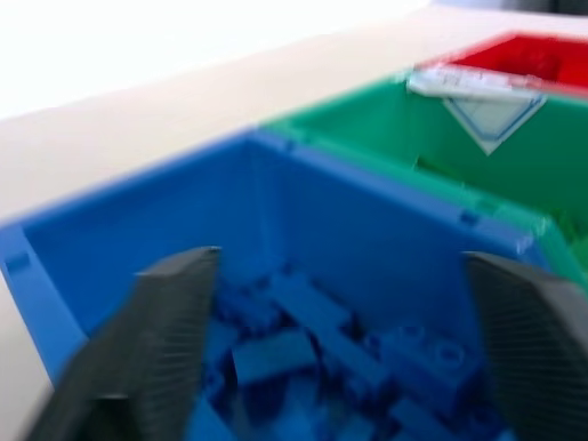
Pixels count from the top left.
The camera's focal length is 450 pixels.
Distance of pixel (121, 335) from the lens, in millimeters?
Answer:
66 mm
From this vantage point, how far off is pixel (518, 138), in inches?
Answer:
10.3 in
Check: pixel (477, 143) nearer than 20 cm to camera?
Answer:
No
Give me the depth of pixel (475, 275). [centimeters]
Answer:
9.5 cm
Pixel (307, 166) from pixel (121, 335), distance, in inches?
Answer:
5.6 in
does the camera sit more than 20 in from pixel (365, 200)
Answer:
No
